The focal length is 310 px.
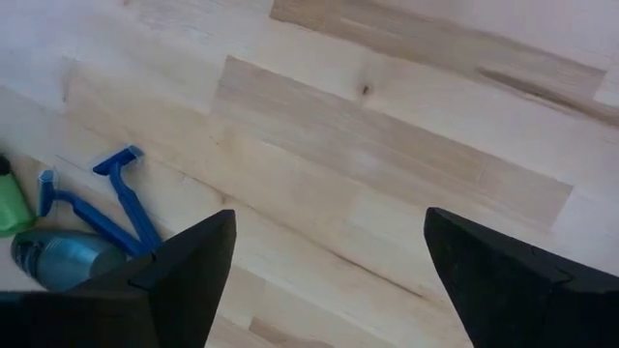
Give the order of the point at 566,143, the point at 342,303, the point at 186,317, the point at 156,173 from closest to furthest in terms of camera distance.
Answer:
the point at 186,317
the point at 566,143
the point at 342,303
the point at 156,173

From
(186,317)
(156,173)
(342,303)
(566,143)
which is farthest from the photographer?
(156,173)

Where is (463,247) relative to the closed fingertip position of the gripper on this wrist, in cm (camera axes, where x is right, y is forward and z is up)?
(3.2, -2.3, -0.2)

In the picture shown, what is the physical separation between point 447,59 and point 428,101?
0.080ft

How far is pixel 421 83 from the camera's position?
0.591ft

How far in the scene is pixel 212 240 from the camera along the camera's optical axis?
85 millimetres

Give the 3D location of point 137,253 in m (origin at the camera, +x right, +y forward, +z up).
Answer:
(-0.128, 0.236, -0.060)

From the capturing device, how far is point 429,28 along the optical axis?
17.5 centimetres

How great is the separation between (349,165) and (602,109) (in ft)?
0.44

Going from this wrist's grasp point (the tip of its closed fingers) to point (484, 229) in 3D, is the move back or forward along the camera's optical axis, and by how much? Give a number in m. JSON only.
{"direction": "back", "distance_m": 0.023}

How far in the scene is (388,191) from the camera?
0.19 metres

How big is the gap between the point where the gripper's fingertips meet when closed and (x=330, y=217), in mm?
96

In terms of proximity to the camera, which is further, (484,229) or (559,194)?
(559,194)

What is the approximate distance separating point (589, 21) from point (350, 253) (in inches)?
7.00

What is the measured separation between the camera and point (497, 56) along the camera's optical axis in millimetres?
169

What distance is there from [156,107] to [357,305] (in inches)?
7.74

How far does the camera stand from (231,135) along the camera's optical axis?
0.21 m

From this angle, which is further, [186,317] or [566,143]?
[566,143]

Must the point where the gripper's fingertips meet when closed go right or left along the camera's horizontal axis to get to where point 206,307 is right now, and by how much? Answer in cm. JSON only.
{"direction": "left", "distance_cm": 3.7}

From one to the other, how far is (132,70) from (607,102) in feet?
0.95

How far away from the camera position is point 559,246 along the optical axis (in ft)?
0.57

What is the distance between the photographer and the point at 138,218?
230mm

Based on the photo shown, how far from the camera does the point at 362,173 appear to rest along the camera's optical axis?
0.641ft

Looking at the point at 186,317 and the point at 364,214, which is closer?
the point at 186,317

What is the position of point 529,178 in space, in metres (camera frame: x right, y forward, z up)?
(0.123, 0.173, -0.003)

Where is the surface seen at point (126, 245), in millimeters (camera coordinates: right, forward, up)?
(-136, 235, -54)

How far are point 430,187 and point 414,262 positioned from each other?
4.8cm
